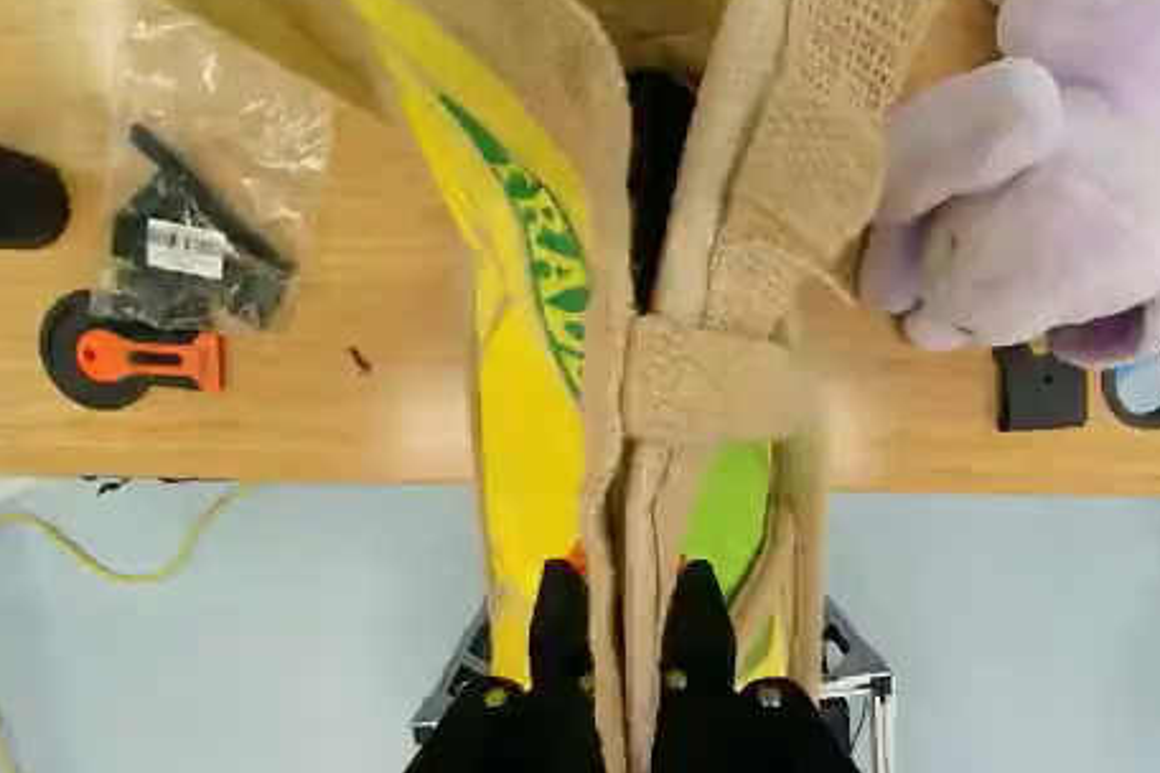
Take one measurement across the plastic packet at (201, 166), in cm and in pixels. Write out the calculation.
Physical size ~ 15.7 cm
Endpoints: (111, 158), (321, 177)
Apparent size = sqrt((321 - 111)**2 + (177 - 158)**2) = 211 px
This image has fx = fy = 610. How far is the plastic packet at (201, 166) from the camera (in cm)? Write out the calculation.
Depth = focal length * physical size / apparent size = 610 * 15.7 / 211 = 45.4 cm
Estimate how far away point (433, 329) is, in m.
0.47
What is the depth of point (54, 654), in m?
1.26
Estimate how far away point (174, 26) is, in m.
0.43
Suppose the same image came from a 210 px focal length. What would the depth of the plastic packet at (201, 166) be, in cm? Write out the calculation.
Depth = focal length * physical size / apparent size = 210 * 15.7 / 211 = 15.6 cm
